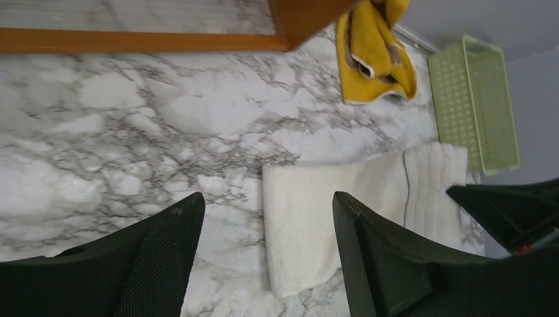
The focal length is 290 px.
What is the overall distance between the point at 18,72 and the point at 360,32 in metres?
0.457

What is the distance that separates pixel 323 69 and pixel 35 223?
0.414 metres

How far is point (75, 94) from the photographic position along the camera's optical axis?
277 mm

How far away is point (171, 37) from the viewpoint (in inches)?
12.33

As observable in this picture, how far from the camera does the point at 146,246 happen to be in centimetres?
8.3

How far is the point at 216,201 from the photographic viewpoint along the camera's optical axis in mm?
344

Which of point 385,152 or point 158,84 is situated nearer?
point 158,84

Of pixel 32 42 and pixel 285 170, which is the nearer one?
pixel 32 42

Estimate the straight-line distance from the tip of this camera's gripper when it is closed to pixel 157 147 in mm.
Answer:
213

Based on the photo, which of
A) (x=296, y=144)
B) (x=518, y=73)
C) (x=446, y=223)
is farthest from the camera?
(x=518, y=73)

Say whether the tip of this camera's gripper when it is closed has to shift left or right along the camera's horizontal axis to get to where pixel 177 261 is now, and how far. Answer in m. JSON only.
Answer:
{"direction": "left", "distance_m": 0.033}

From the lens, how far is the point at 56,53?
0.891 feet

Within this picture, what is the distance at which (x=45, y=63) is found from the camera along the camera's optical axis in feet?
0.874

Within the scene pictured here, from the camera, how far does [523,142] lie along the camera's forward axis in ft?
2.369

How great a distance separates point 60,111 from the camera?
0.268 meters

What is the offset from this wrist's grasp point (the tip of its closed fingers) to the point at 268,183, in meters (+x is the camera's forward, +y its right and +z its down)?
(0.234, -0.011, 0.010)

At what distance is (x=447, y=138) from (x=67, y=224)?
68.2 cm

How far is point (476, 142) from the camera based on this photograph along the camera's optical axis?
22.70 inches

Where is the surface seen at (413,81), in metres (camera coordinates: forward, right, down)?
(0.551, 0.255, -0.156)

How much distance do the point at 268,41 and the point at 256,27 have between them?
3.5 centimetres

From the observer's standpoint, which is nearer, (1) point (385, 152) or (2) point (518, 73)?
(1) point (385, 152)

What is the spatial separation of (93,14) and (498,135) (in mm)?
848

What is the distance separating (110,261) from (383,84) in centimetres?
54.9

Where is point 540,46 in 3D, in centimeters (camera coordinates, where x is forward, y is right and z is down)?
(67.9, 61.8, -27.6)

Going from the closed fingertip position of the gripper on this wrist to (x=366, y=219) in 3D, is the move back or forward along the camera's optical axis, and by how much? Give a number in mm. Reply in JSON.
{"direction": "back", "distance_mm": 47}

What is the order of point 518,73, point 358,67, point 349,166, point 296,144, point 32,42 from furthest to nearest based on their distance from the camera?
point 518,73 → point 358,67 → point 349,166 → point 296,144 → point 32,42

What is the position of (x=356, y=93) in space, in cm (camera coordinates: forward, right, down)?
(49.8, 13.0, -12.0)
